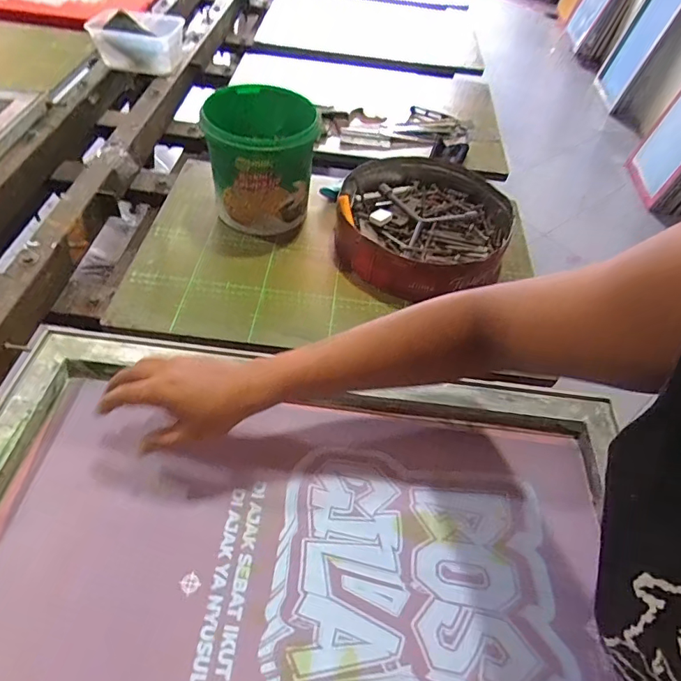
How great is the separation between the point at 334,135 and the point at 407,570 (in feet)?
2.643

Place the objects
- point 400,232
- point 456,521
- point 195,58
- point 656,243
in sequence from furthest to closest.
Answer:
point 195,58 > point 400,232 > point 456,521 > point 656,243

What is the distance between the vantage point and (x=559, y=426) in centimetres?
56.4

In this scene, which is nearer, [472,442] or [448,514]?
[448,514]

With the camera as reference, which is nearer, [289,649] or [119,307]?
[289,649]

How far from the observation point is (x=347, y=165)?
0.946 m

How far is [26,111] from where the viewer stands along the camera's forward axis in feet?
2.677

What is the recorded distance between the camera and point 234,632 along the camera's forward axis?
42.3 cm

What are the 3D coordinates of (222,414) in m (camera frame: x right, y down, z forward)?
(-0.108, 0.068, 0.448)

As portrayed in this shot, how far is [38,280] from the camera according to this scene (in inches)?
24.41

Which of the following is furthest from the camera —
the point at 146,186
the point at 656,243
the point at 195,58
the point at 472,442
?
the point at 195,58

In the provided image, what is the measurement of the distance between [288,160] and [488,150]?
0.491m

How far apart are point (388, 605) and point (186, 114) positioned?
4.195 feet

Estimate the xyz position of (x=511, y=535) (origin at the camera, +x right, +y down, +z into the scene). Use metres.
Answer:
(0.173, 0.197, 0.492)

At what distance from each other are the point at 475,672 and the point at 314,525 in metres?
0.186

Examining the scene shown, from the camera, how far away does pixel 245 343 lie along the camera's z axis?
0.626 metres

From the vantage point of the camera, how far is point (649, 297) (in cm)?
30.2

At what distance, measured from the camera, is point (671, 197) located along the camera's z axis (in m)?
2.286

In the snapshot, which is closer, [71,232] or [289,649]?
[289,649]

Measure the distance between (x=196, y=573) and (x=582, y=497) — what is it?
1.322 feet

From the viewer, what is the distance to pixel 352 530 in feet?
1.588

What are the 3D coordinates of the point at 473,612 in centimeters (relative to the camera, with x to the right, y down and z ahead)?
(12.2, 24.9, 44.6)

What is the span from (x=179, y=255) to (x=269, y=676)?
53.6 centimetres
